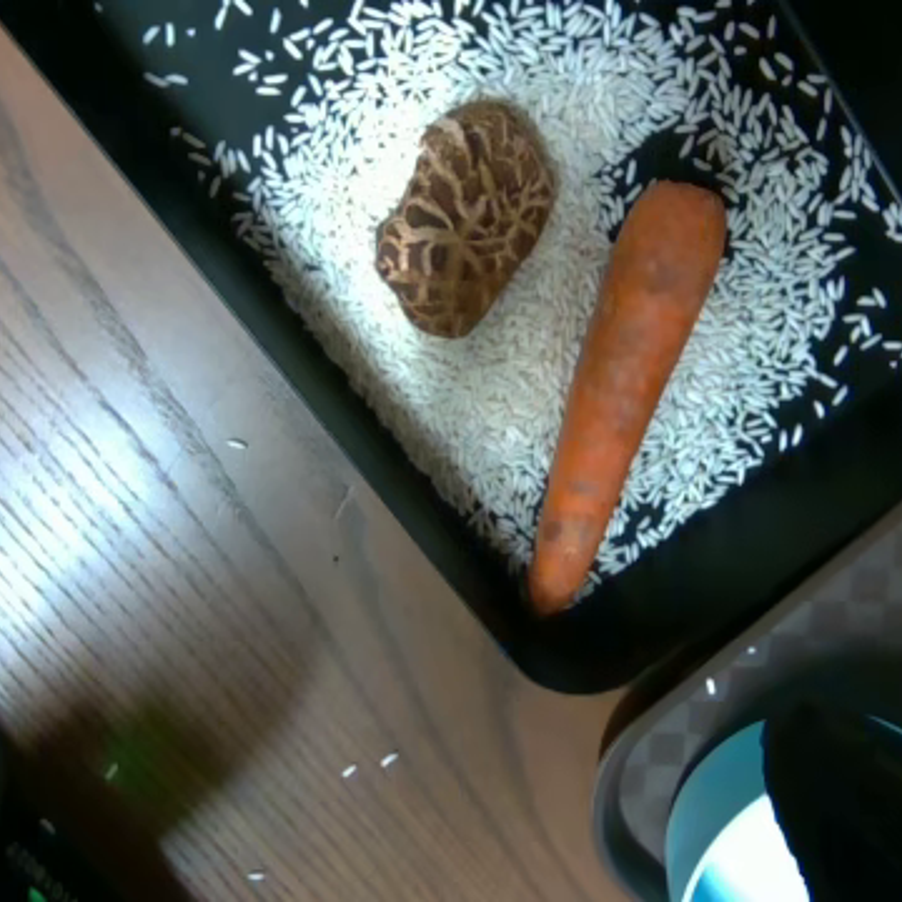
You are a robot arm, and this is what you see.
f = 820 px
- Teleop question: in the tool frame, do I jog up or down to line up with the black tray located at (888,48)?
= up
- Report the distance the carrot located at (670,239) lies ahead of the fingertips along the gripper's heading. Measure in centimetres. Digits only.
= 15.3
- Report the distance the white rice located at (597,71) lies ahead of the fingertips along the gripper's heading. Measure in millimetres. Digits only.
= 191
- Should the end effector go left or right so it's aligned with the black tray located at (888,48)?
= right
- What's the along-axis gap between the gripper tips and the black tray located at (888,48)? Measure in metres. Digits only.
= 0.174
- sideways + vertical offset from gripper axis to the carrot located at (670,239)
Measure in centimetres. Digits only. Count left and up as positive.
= (-7.8, 2.7)
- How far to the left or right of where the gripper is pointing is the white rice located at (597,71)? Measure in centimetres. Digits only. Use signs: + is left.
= -6.2
